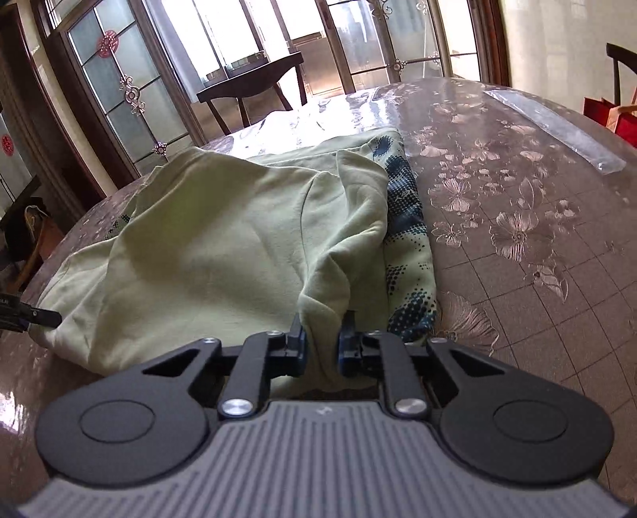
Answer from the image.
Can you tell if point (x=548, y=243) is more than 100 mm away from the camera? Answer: yes
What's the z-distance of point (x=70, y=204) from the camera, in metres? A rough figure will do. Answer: The camera is 2.09 m from point (x=70, y=204).
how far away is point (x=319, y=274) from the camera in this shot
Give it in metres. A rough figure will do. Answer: Roughly 0.13 m.
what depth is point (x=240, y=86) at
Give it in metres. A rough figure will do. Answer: 1.06 m, roughly.
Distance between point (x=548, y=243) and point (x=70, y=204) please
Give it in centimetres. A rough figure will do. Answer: Approximately 330 cm.
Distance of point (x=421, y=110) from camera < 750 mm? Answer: yes
